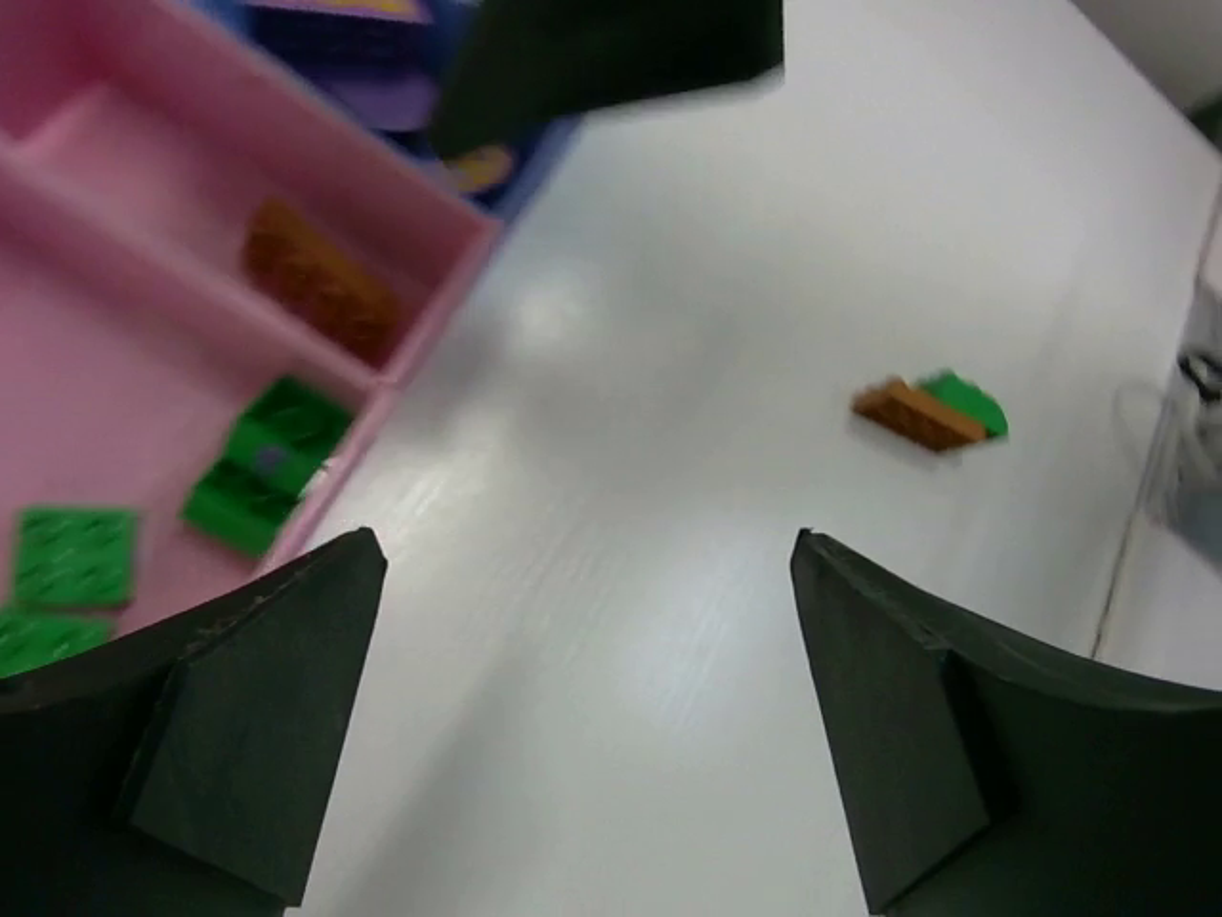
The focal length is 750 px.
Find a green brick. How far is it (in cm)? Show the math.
Position in the image: (73, 562)
Endpoints: (75, 507), (75, 606)
Size in the image = 606 - 507 = 99 px
Physical size ≈ 3.2 cm
Depth = focal length × physical size / size in the image = 750 × 3.2 / 99 = 24.2 cm
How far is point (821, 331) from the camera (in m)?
0.405
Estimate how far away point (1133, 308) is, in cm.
51.2
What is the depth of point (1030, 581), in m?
0.424
